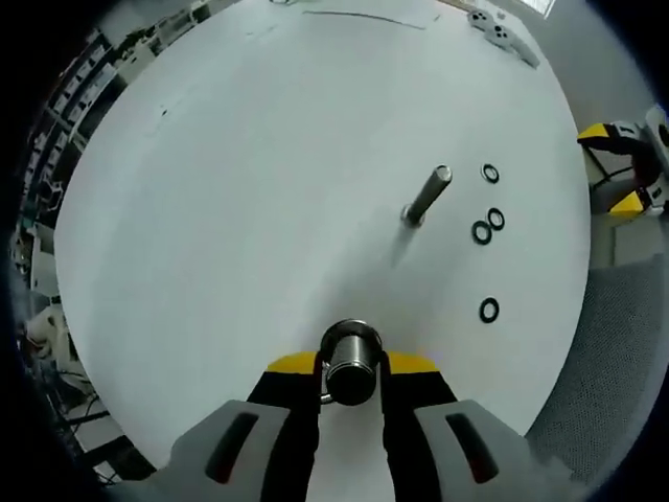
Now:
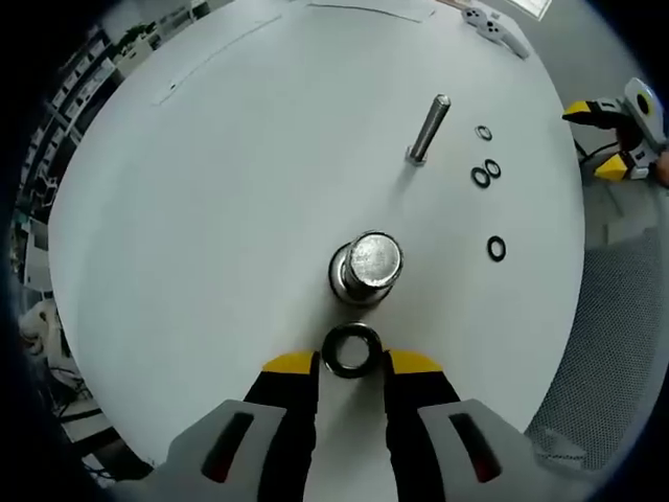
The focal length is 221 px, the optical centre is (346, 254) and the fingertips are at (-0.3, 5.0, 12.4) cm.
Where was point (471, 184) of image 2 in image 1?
[471, 242]
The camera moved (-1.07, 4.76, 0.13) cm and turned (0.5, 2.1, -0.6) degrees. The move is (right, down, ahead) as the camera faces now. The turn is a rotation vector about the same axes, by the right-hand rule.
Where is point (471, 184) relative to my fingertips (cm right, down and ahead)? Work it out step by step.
Same point in image 1: (471, 242)
Lens distortion: too large to triangulate
Depth by eye ≈ 14.8 cm
Right of the camera ≈ 9.9 cm
Down from the camera ≈ -5.5 cm
From the fingertips = (right, down, depth) - fingertips = (9.9, -5.5, 14.8) - (-0.3, 5.0, 12.4) = (10.2, -10.5, 2.4) cm
Between the fingers? no
